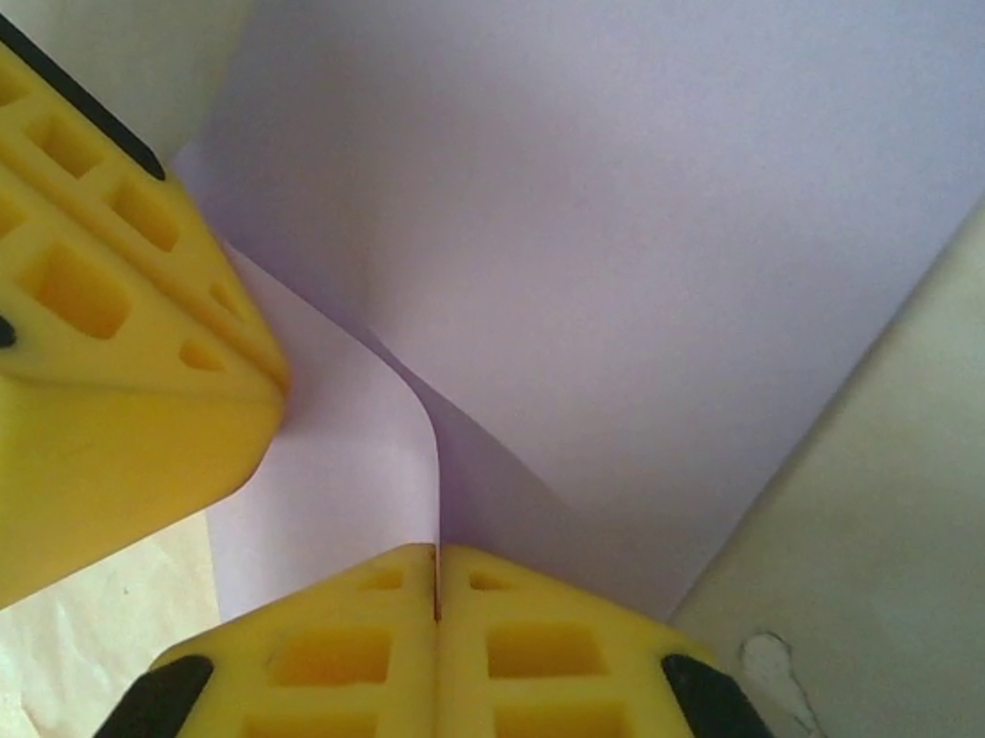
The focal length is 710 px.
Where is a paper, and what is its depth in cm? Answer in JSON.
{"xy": [621, 152], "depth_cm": 8.2}
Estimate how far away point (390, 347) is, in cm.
9.9
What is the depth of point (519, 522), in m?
0.089
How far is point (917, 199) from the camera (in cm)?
6.8
